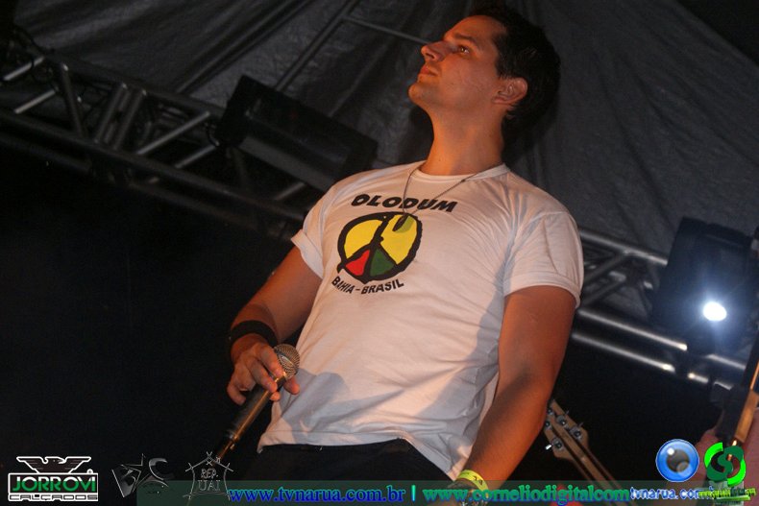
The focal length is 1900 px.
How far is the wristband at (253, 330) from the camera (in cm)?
283.0
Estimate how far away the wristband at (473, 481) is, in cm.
284.0
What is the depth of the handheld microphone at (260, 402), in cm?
293.0
